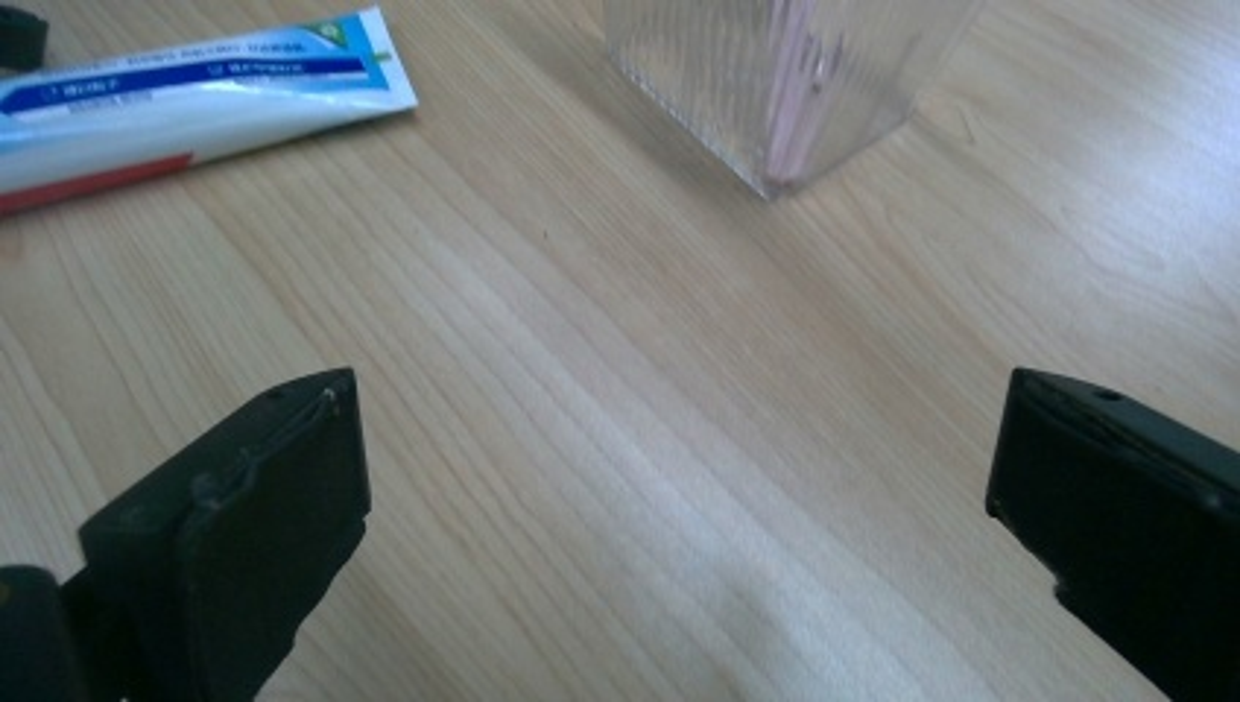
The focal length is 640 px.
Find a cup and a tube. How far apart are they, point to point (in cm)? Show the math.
Cup: pixel (791, 74), depth: about 18.0 cm
Tube: pixel (188, 95), depth: about 21.0 cm
Difference in the image plane: about 19.2 cm
Depth difference = 21.0 - 18.0 = 3.0 cm
Total distance = sqrt(difference in the image plane^2 + depth difference^2) = sqrt(19.2^2 + 3.0^2) = 19.4 cm
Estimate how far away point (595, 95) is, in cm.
24.5
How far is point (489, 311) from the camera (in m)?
0.203
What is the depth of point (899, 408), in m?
0.189
